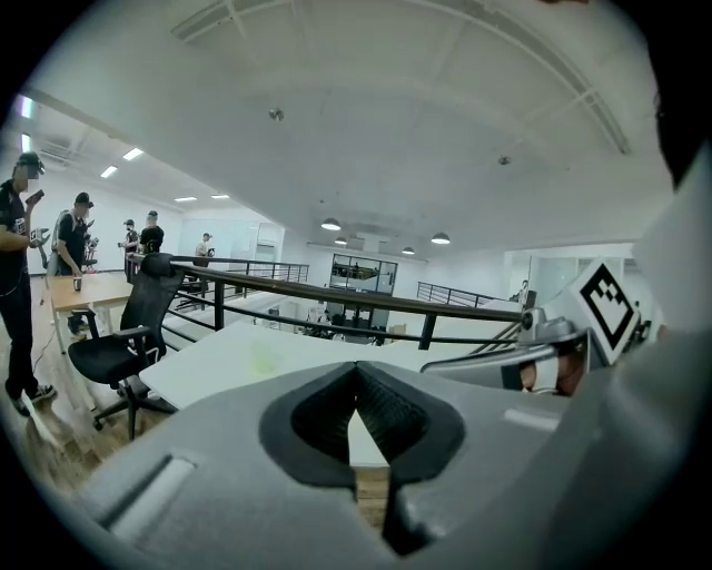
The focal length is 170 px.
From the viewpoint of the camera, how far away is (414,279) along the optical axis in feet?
24.373

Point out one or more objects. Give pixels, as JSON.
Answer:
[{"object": "dark railing", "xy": [347, 294]}]

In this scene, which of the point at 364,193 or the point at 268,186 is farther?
the point at 364,193

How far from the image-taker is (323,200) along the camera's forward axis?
4926 millimetres

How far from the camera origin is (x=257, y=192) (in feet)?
9.849

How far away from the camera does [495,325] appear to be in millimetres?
2527

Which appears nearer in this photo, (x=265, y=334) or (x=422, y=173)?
(x=265, y=334)

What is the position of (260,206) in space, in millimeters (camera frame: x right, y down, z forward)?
(-2139, -1715, 3348)

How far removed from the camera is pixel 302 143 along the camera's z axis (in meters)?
2.604

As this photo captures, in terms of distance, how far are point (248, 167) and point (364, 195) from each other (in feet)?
9.924

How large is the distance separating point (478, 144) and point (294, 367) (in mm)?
3754

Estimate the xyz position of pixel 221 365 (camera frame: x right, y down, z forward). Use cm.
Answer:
(-45.8, 29.0, 45.4)

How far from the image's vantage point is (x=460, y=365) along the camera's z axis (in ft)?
0.350

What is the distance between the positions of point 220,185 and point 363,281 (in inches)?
232.23

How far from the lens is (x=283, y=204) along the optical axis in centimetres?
408.7

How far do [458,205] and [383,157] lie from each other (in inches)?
99.97

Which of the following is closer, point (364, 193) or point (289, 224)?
point (364, 193)

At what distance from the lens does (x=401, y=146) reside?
2557 millimetres
